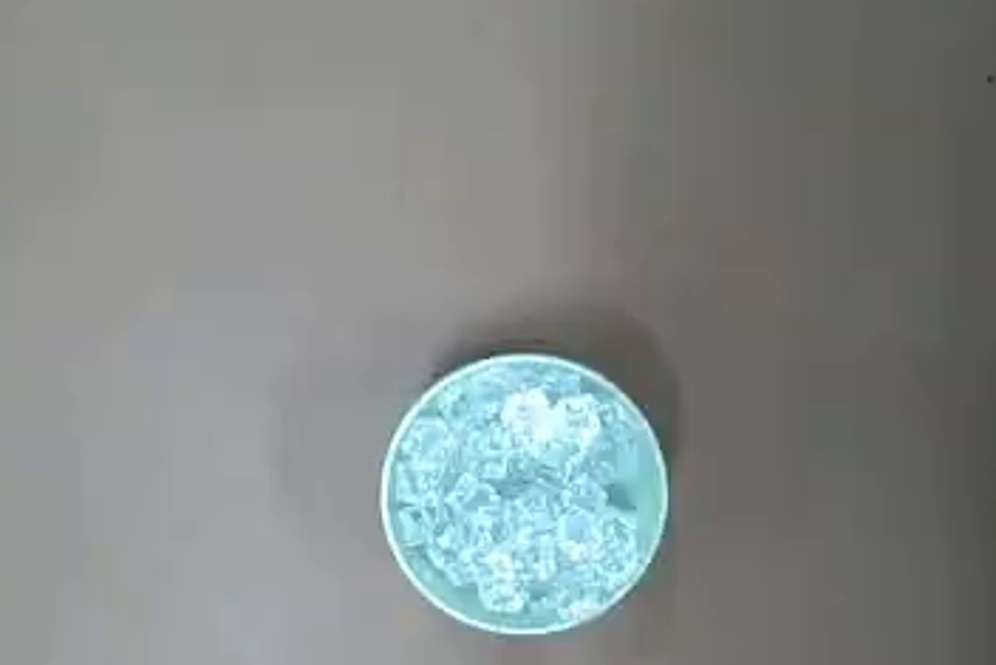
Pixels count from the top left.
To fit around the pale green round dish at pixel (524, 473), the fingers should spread 13.5 cm.
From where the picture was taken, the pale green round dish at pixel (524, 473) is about 52.9 cm away.
